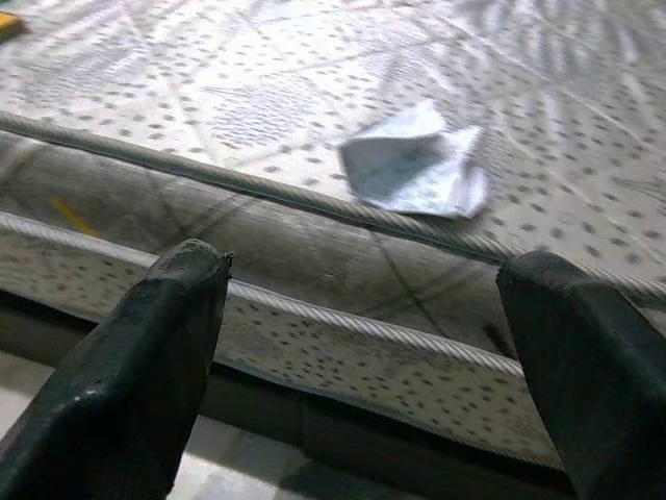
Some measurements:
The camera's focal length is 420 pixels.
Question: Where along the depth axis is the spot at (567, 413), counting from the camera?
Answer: The camera is 75 mm from the spot at (567, 413).

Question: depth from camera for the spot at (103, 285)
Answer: About 344 mm from the camera.

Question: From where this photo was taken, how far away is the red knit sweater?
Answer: I can't tell, because I don't see any red knit sweater.

